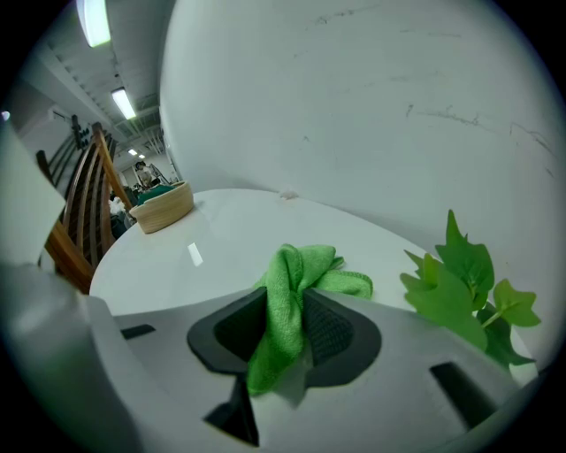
- range to the spot at (x=202, y=304): 6.4 centimetres
- can see the green cloth: yes
- estimated 3D distance, the spot at (x=241, y=271) to the spot at (x=296, y=333): 10.5 centimetres
